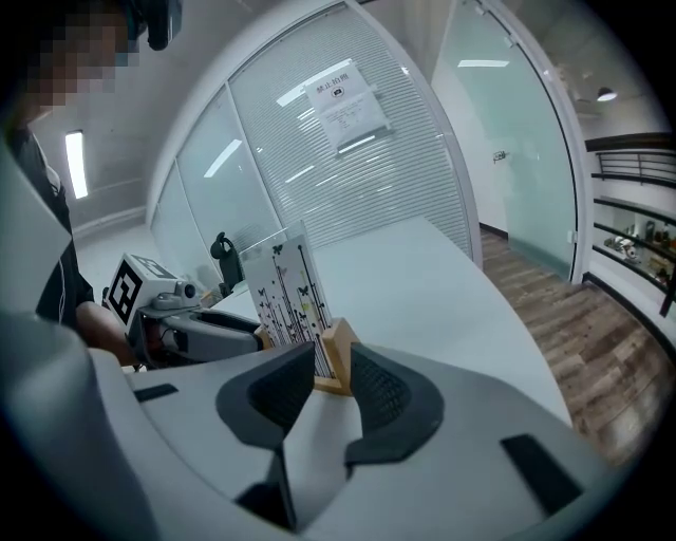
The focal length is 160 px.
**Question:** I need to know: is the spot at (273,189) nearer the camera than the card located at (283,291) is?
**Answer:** no

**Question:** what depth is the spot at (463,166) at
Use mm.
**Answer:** It's 586 millimeters away.

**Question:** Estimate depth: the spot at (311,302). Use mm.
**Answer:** Close to 126 millimeters.

